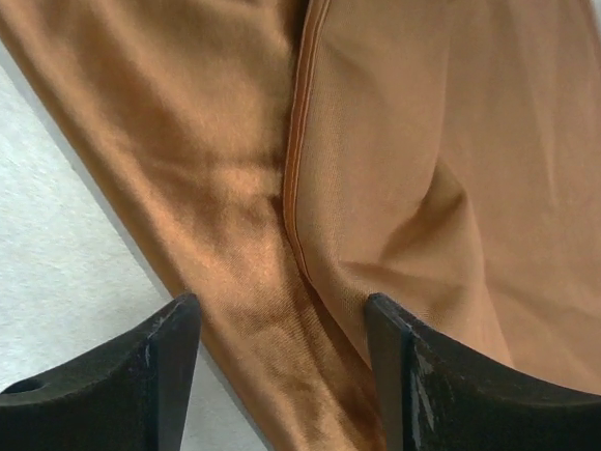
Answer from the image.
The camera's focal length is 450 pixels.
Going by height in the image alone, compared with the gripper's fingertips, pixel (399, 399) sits lower.
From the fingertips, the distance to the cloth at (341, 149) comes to 6.8 cm.
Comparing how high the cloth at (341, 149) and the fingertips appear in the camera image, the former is higher.
